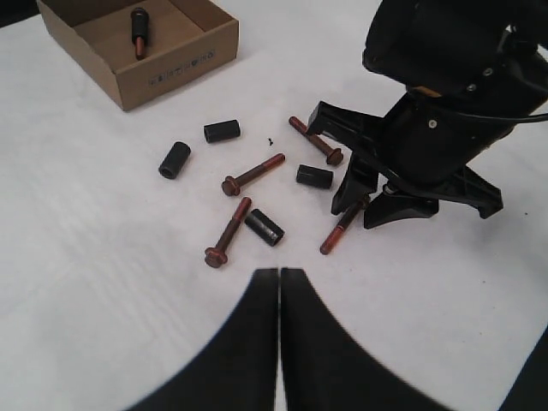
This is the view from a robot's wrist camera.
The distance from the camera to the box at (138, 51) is 460 millimeters.
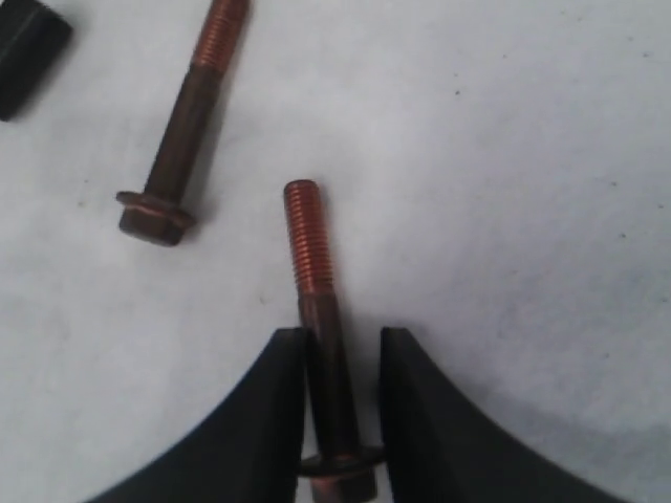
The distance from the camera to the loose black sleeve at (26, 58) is 143 millimeters.
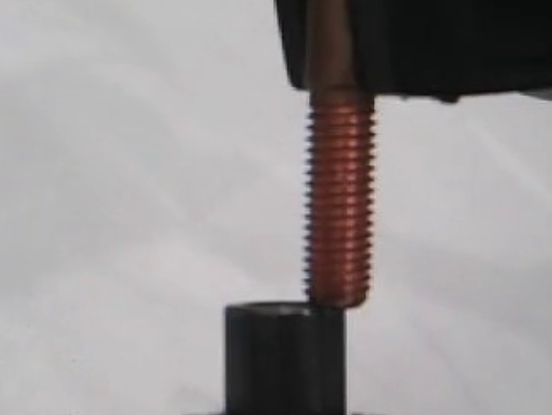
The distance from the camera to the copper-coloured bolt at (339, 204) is 120 millimeters.
